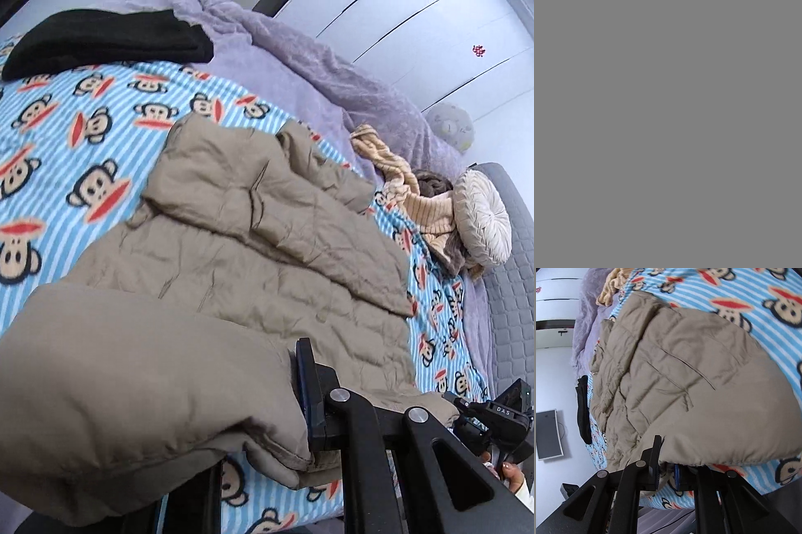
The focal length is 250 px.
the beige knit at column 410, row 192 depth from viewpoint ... 70 centimetres
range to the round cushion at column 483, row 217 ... 60 centimetres
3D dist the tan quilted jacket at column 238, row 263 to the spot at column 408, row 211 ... 68 centimetres
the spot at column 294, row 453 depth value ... 6 centimetres
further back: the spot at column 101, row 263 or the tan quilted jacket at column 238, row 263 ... the tan quilted jacket at column 238, row 263
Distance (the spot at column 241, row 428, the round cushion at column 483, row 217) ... 93 centimetres
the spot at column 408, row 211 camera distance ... 73 centimetres
